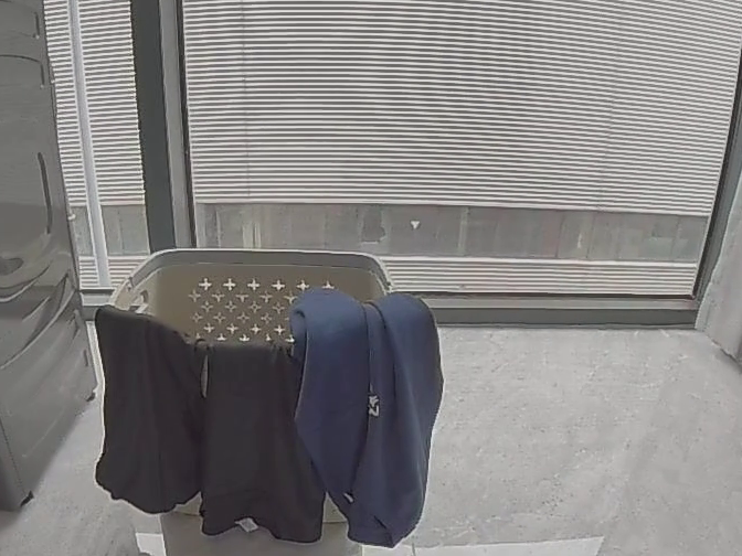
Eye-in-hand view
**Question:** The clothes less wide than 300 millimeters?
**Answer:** Yes.

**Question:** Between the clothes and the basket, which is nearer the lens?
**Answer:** The clothes.

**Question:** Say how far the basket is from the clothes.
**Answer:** 292 millimeters.

